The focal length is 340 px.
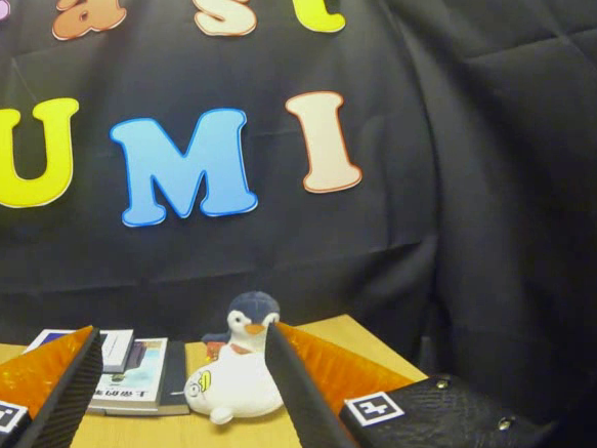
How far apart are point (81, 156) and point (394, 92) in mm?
888

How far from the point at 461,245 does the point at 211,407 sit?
696 mm

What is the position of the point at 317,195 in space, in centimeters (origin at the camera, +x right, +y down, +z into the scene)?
(5.3, -8.5, 89.2)

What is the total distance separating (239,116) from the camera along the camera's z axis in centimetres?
82.6

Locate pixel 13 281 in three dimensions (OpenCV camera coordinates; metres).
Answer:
(-0.741, 0.204, 0.655)

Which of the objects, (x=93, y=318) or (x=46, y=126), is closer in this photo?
(x=46, y=126)

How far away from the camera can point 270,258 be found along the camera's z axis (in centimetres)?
88.6

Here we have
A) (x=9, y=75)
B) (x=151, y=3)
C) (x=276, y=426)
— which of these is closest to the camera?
(x=276, y=426)

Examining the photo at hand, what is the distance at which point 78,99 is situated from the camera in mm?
677

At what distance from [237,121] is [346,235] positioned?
0.450 metres

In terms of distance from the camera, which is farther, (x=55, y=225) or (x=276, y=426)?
(x=55, y=225)

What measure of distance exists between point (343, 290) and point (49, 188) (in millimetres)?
855

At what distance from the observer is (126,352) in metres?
0.573

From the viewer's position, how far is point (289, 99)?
84.7 centimetres

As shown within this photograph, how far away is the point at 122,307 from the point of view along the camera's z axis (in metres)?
0.784

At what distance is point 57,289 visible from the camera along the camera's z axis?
2.327 feet

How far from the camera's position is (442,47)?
2.387ft

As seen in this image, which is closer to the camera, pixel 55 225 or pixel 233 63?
pixel 55 225

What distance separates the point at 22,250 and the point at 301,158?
806 mm

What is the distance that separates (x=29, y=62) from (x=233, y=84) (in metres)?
0.601

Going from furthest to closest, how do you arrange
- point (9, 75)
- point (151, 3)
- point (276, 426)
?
point (151, 3)
point (9, 75)
point (276, 426)

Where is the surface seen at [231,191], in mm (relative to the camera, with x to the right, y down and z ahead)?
(-169, -96, 842)

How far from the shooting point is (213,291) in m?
0.865
